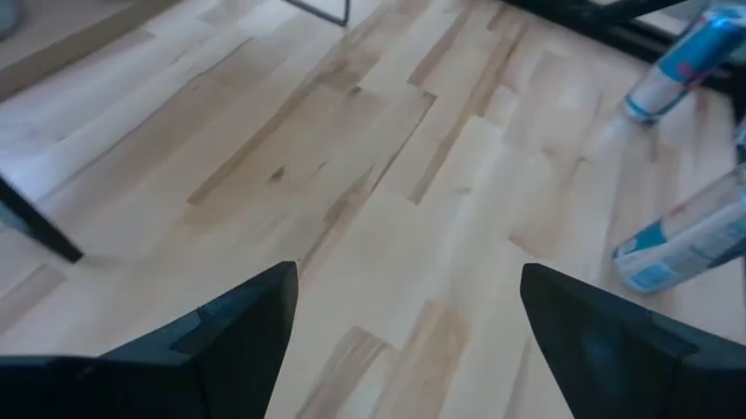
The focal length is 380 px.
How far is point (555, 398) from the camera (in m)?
0.287
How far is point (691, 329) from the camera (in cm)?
6.7
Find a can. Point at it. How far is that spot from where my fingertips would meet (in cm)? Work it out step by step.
Where the fingertips would meet: at (411, 279), depth ≈ 11.0 cm
Can: at (713, 38), depth ≈ 38.8 cm
Forward = object depth - fingertip depth = 38.8 - 11.0 = 27.8 cm
Right of the fingertips ≈ 33.9 cm
Down from the fingertips ≈ -20.0 cm
Distance = √(forward² + right² + down²) = √(27.8² + 33.9² + (-20.0)²) = 48.2 cm
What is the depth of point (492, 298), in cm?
32.3
